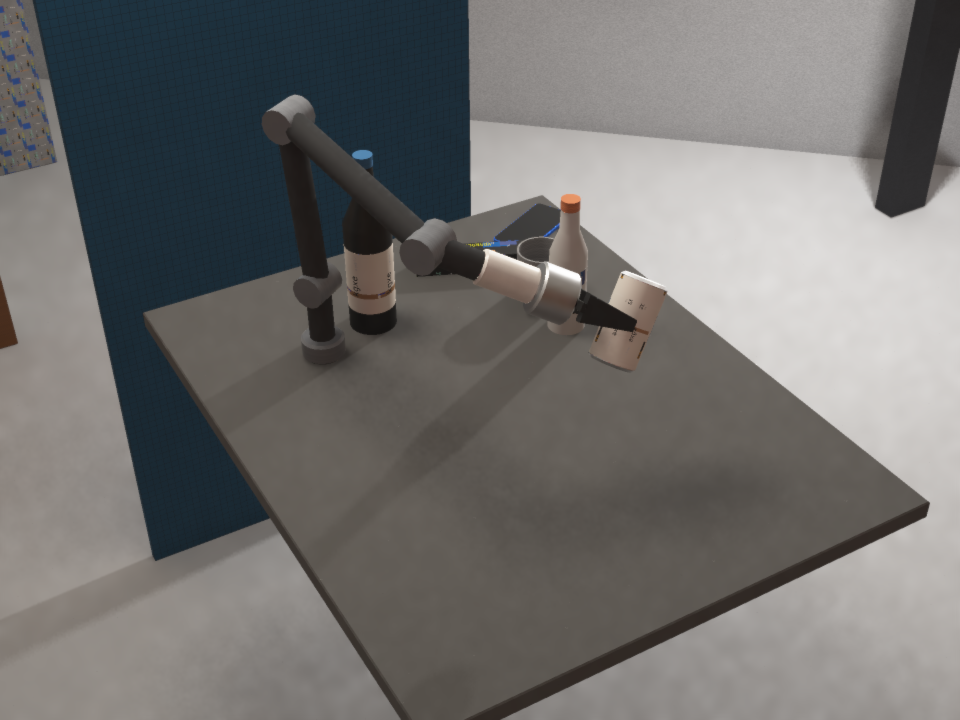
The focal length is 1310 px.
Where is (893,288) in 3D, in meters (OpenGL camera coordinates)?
(1.163, 0.201, -3.681)

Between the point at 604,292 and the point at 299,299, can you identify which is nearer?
the point at 299,299

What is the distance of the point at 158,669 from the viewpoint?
2594 mm

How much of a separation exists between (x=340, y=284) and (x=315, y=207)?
144mm

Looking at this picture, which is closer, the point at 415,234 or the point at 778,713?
the point at 415,234

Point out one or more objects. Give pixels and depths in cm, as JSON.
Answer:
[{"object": "can", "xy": [637, 306], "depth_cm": 169.5}]

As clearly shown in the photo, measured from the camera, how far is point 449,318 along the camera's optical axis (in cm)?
212.7

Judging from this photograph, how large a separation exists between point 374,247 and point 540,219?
46.4cm

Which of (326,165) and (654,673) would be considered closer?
(326,165)

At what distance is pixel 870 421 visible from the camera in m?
3.205

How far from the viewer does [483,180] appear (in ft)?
13.794

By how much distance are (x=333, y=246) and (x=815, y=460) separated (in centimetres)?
117.0

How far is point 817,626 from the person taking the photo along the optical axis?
2673mm

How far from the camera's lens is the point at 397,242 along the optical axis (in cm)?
232.0

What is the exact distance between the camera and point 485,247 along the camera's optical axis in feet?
7.347

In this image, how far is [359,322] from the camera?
2.082 meters

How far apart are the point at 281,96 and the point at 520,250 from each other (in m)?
0.585

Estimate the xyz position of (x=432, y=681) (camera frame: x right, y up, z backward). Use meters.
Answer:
(-0.055, -0.375, -1.526)
